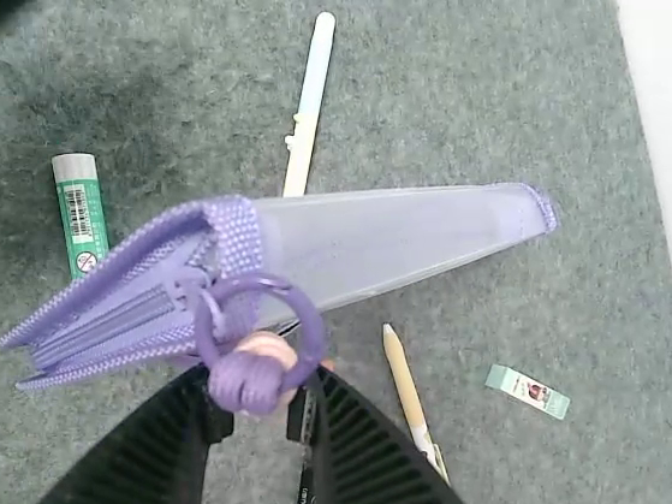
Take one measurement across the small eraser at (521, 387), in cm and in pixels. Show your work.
True span ≈ 6.0 cm
Opposite edges: (488, 372), (567, 409)
Span in the image = √((567 - 488)² + (409 - 372)²) = 87 px
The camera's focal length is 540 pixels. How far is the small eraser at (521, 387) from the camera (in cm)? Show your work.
Distance from the camera = focal length · true span / span in the image = 540 · 6.0 / 87 = 37.2 cm
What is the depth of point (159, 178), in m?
0.285
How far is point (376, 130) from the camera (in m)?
0.325
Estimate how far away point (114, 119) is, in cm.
27.7
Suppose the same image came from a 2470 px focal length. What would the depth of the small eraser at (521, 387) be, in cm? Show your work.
Distance from the camera = focal length · true span / span in the image = 2470 · 6.0 / 87 = 170.3 cm
